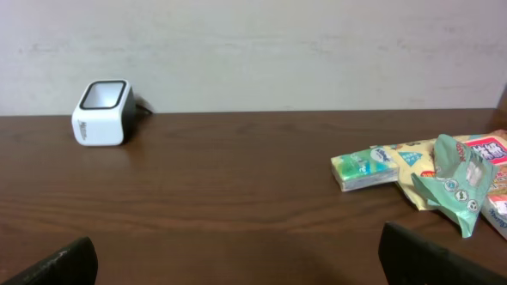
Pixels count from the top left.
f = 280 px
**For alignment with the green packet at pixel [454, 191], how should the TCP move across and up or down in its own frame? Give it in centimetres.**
Right 25.7 centimetres, then down 10.1 centimetres

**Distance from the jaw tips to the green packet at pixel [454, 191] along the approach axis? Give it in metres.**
0.200 metres

